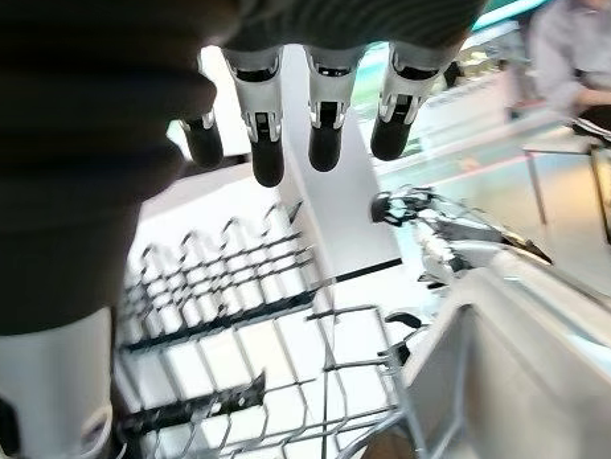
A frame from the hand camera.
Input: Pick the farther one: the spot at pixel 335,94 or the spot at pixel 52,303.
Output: the spot at pixel 335,94
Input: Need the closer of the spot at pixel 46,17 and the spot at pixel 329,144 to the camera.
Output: the spot at pixel 46,17
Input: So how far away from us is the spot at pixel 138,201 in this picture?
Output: 6.3 cm
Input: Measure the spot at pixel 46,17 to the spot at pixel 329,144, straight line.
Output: 14.8 cm
